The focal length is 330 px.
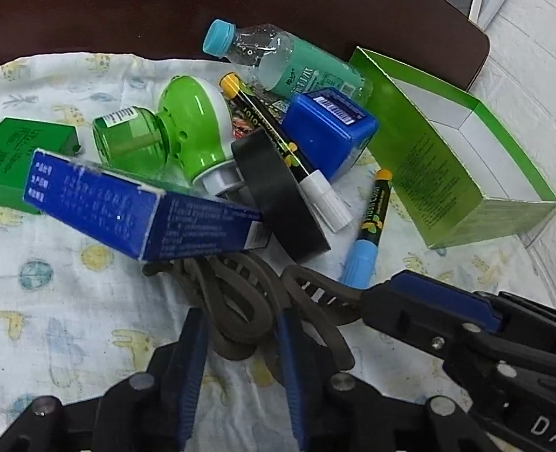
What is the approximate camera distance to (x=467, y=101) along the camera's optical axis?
1.354 feet

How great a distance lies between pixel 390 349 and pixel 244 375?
3.54 inches

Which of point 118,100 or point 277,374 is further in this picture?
point 118,100

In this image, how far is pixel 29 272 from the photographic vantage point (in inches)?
4.92

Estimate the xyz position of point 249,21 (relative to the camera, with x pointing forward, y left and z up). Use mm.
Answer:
(246, 21, 176)

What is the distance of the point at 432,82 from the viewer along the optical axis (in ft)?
1.196

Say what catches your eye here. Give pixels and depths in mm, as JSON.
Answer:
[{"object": "dark brown hair clip", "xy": [242, 310], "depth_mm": 133}, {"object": "long blue box", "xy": [139, 218], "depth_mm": 69}]

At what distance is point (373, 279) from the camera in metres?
0.204

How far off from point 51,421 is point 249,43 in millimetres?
259

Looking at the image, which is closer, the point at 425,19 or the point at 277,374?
the point at 277,374

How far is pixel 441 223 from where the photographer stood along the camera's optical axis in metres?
0.235

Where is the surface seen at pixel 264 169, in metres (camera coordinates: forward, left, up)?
(0.140, 0.006, 0.024)

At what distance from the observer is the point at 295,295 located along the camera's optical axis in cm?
13.5

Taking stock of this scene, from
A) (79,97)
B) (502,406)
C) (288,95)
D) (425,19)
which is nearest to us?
(502,406)

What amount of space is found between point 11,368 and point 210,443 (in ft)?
0.303

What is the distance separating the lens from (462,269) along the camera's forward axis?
250 mm

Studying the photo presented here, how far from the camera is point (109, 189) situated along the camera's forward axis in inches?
2.77

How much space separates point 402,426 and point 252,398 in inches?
3.34
